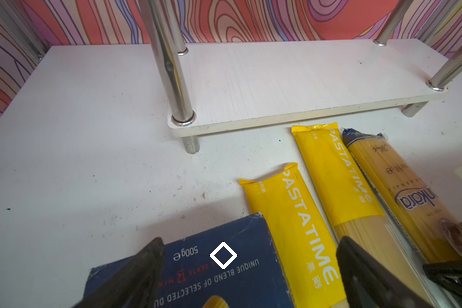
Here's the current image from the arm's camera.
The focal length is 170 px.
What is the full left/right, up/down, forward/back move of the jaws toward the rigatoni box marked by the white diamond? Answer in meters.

left: 0.020, down: 0.047, forward: 0.028

